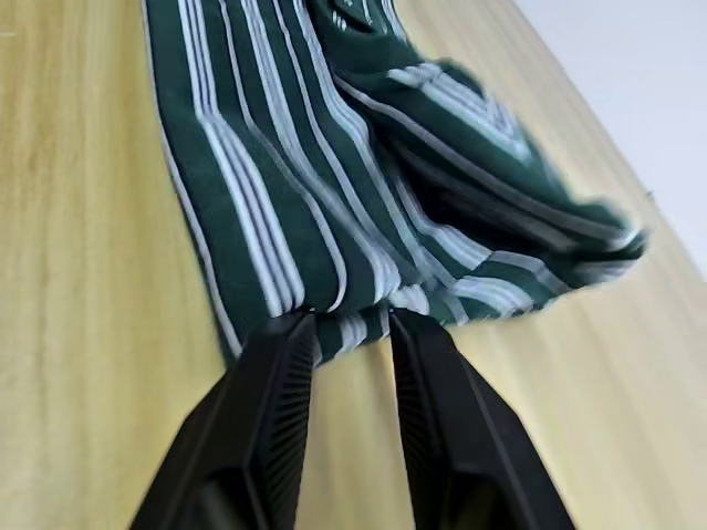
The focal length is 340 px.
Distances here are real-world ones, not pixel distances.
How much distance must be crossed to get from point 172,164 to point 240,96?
53 mm

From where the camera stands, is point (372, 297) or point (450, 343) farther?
point (372, 297)

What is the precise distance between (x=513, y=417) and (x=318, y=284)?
0.068 meters

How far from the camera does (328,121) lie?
172 millimetres

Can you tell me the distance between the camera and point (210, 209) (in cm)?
11.5

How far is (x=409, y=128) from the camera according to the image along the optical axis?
0.564 ft

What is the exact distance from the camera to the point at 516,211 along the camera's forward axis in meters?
0.175

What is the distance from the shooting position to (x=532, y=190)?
166 mm

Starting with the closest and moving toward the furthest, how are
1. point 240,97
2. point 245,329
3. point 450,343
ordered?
point 450,343
point 245,329
point 240,97

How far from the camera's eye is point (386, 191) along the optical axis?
16.8cm

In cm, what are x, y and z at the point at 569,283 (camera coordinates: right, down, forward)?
(11.9, 1.1, 18.5)

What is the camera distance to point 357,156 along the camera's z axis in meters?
0.169

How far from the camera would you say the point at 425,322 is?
0.082 m

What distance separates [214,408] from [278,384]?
0.039 ft

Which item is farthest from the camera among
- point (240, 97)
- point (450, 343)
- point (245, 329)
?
point (240, 97)

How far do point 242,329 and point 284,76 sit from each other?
13.6 cm

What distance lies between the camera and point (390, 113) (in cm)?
17.4

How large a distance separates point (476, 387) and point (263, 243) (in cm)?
7.9

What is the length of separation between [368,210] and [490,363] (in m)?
0.099

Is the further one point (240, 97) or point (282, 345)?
point (240, 97)

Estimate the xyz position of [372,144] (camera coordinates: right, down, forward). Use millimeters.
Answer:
(10, -62, 176)

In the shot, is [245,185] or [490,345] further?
[490,345]

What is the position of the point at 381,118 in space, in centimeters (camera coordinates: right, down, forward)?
(1.4, -7.5, 17.7)
